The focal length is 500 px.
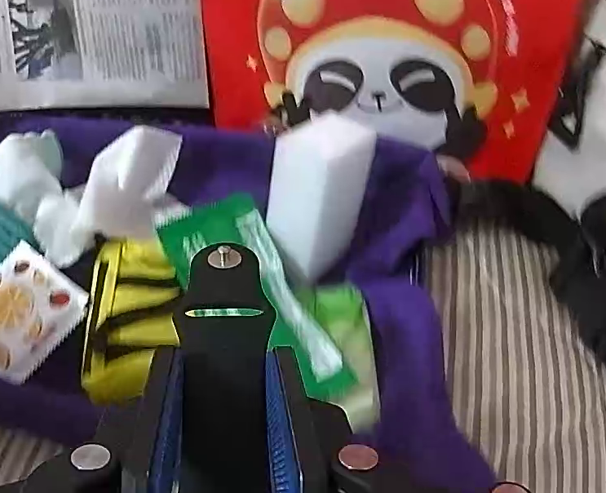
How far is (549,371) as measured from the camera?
0.250m

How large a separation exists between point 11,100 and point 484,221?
360 millimetres

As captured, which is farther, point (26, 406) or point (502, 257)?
point (502, 257)

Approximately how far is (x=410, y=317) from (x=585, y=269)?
0.119 m

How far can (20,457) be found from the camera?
0.661ft

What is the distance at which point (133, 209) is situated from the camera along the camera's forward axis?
28.9 centimetres

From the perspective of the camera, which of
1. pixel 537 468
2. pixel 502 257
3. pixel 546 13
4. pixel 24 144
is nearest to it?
pixel 537 468

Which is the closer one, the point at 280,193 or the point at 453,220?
the point at 280,193

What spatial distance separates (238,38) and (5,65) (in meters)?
0.188

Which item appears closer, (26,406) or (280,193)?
(26,406)

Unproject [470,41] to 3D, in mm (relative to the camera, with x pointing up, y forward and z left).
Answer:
(115, 261, -100)

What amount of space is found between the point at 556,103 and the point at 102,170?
0.938 feet

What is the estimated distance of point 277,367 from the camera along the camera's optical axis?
0.111m

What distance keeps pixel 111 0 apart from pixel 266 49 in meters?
0.110

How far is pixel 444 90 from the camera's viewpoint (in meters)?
0.287

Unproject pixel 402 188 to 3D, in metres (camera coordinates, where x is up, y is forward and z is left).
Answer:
(0.034, 0.294, -0.060)

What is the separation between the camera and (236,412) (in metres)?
0.119

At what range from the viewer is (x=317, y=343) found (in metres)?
0.217

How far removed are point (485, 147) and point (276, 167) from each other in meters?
0.153

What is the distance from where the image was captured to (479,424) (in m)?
0.229

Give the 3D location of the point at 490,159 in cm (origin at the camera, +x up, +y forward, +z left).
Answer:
(5.6, 31.5, -12.6)

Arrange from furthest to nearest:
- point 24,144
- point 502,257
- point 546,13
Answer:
point 502,257 > point 24,144 > point 546,13

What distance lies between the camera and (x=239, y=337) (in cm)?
12.8
